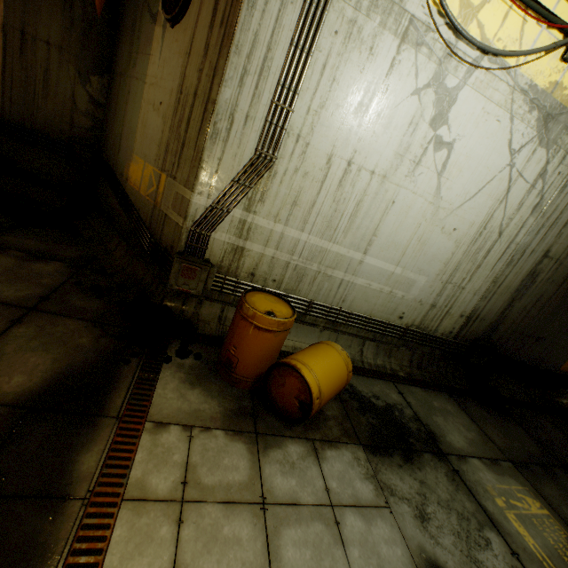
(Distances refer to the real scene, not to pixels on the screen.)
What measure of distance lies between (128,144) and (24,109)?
108 inches

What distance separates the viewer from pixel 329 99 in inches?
155

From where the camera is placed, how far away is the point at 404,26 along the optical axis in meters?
3.72

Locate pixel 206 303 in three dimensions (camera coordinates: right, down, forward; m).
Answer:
(-1.34, 0.34, 4.89)

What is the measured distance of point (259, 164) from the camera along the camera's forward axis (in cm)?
412

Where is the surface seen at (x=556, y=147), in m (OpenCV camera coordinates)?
(4.65, -2.32, 4.84)

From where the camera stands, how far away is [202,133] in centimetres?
393

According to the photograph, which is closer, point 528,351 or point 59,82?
point 59,82

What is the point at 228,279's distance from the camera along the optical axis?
4742 millimetres

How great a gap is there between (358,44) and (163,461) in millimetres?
5363

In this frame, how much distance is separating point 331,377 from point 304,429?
75 cm

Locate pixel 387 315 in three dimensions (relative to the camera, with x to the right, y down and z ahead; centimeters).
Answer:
(209, 64, 573)

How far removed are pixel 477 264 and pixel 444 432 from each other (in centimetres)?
321

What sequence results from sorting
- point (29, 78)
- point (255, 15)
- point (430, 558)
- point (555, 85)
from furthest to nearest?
point (29, 78), point (555, 85), point (255, 15), point (430, 558)

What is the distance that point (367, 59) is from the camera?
381 centimetres

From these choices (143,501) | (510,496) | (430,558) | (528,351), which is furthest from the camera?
(528,351)

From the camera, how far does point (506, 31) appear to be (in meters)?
3.96

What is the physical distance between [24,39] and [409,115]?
7480mm

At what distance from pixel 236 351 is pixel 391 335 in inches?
143

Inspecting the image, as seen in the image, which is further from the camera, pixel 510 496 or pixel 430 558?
pixel 510 496

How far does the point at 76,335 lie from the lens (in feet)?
12.0

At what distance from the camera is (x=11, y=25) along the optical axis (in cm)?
548

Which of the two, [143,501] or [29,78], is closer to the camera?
[143,501]
